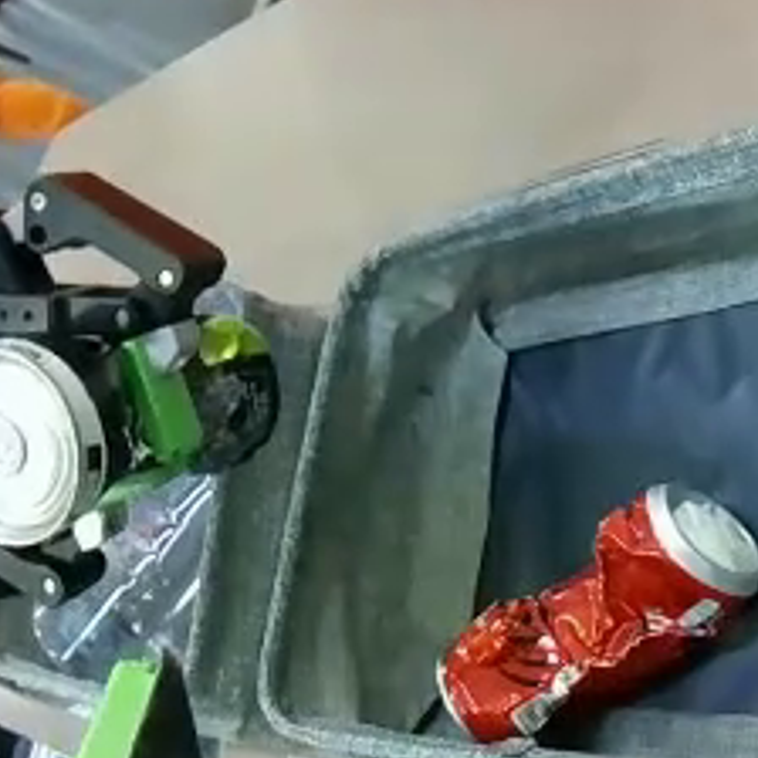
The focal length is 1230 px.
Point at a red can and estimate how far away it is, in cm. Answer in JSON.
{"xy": [678, 563], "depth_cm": 41.2}
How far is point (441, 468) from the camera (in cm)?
56.9
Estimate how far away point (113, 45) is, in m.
2.306
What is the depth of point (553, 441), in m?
0.535
